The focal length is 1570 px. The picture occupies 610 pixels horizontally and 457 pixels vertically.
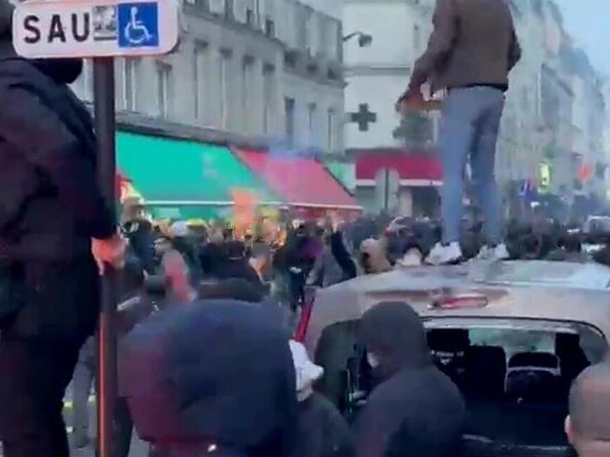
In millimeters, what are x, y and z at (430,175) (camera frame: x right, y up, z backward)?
(4862, 2053, -60504)

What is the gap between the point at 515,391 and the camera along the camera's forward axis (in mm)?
6914

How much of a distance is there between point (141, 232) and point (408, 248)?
6.91 m

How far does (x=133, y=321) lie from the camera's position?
8564mm

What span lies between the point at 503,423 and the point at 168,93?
103ft

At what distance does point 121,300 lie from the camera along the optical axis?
27.1 feet

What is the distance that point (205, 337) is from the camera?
10.4 feet

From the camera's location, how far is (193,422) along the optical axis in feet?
10.3

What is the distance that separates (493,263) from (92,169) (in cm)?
271

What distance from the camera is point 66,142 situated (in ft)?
15.5

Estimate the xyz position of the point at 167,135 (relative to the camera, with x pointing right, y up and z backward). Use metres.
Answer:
(-3.08, 2.09, -35.51)

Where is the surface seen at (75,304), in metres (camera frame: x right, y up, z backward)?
(-0.71, -0.24, -4.94)

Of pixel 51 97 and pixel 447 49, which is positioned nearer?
pixel 51 97

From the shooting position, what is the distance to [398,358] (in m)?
5.52

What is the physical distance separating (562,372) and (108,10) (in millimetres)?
2683

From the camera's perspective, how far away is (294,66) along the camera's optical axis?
49.1 metres

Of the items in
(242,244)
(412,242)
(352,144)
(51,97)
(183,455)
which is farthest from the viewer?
(352,144)

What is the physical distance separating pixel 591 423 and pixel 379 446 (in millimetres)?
1809

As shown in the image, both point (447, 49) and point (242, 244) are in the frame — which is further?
point (242, 244)

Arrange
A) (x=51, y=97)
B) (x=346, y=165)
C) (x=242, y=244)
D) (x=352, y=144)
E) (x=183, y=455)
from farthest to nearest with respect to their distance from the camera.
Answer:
(x=352, y=144), (x=346, y=165), (x=242, y=244), (x=51, y=97), (x=183, y=455)

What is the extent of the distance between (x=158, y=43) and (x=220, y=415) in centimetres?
261

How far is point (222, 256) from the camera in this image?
15360mm
